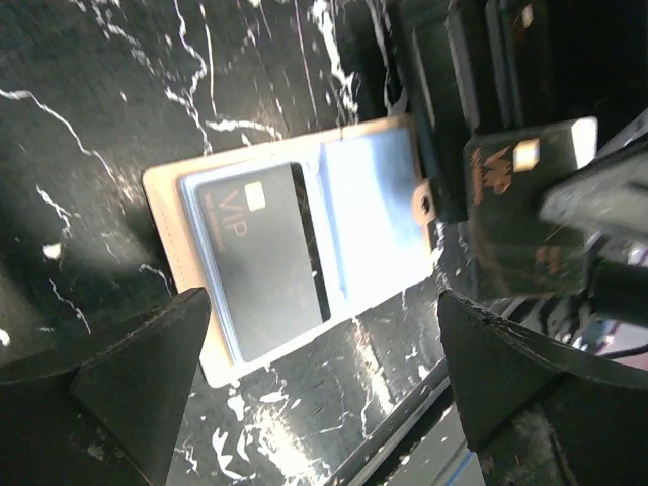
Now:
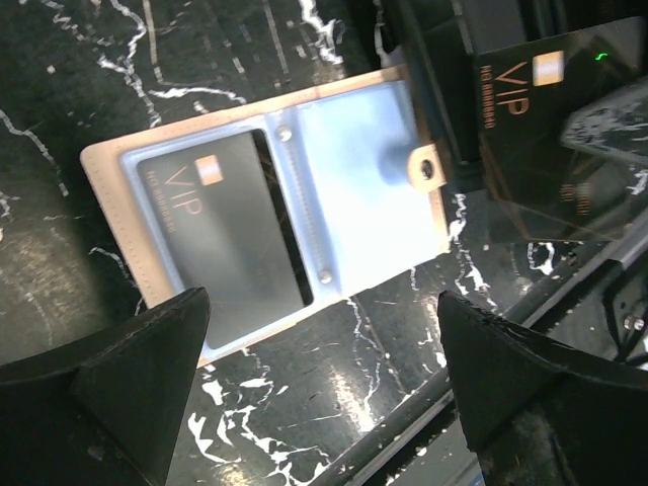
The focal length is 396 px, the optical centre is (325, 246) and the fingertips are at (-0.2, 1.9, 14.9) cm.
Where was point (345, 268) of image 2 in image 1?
[355, 287]
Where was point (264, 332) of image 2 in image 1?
[288, 347]
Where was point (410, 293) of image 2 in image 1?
[401, 311]
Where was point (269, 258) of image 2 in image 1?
[298, 278]
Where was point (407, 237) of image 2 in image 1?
[403, 262]
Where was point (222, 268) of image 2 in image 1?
[258, 286]
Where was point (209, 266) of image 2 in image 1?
[249, 284]
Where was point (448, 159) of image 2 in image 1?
[439, 195]
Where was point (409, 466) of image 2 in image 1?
[395, 474]
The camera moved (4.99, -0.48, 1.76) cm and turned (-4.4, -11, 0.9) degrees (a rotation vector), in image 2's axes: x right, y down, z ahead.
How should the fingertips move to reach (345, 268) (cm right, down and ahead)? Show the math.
In image 1: (355, 287)
Lens distortion: small
With the camera's turn undone = (355, 287) rotated by (4.4, 11, -0.9) degrees = (434, 256)
Parallax in x = 434 - 345 = 89 px
Pixels from centre = 434 - 325 = 109 px
Depth = (focal length * move right - pixels from centre * move ahead) / parallax = (396 * 4.99 - 109 * 1.76) / 89 = (1976.04 - 191.84) / 89 = 1784.2 / 89 = 20.0 cm
Right of the camera = (x - centre x) * depth / focal length = (345 - 325) * 20.0 / 396 = 1.0 cm
Down from the camera = (y - centre y) * depth / focal length = (268 - 246) * 20.0 / 396 = 1.1 cm
Offset = (right, down, depth) - fingertips = (1.0, 1.1, 20.0) - (-0.2, 1.9, 14.9) = (1.2, -0.8, 5.1) cm
Between the fingers? no
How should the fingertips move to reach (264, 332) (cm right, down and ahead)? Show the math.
In image 1: (288, 347)
Lens distortion: small
With the camera's turn undone = (288, 347) rotated by (4.4, 11, -0.9) degrees = (366, 315)
Parallax in x = 366 - 264 = 102 px
Pixels from centre = 366 - 325 = 41 px
Depth = (focal length * move right - pixels from centre * move ahead) / parallax = (396 * 4.99 - 41 * 1.76) / 102 = (1976.04 - 72.16) / 102 = 1903.88 / 102 = 18.7 cm
Right of the camera = (x - centre x) * depth / focal length = (264 - 325) * 18.7 / 396 = -2.9 cm
Down from the camera = (y - centre y) * depth / focal length = (332 - 246) * 18.7 / 396 = 4.1 cm
Offset = (right, down, depth) - fingertips = (-2.9, 4.1, 18.7) - (-0.2, 1.9, 14.9) = (-2.7, 2.2, 3.8) cm
Between the fingers? no
